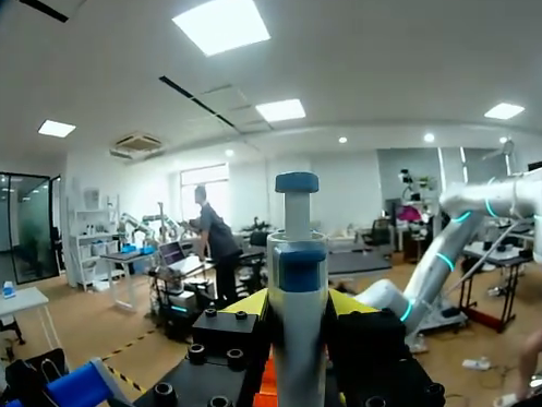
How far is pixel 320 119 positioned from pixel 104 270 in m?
4.92

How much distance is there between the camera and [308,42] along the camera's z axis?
163.3 cm

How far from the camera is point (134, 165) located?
16.221 feet

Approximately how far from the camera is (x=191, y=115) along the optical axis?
2.98 meters

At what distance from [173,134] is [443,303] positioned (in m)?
4.56

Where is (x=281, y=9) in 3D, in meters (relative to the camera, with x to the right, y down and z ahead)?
(0.028, -1.401, 1.237)

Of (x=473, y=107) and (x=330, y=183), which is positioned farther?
(x=330, y=183)

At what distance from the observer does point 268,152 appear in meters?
5.05

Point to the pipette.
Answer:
[297,358]

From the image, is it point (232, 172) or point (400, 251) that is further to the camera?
point (232, 172)

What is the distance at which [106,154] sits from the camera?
3933 mm

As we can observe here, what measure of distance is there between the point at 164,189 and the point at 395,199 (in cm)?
591.1

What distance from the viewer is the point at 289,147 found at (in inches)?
189.50

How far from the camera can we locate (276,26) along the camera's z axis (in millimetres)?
1439

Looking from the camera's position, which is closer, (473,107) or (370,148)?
(473,107)

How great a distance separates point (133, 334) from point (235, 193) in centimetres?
417.6

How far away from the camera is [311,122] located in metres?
3.63

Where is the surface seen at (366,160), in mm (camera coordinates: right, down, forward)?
(2193, -990, 4956)
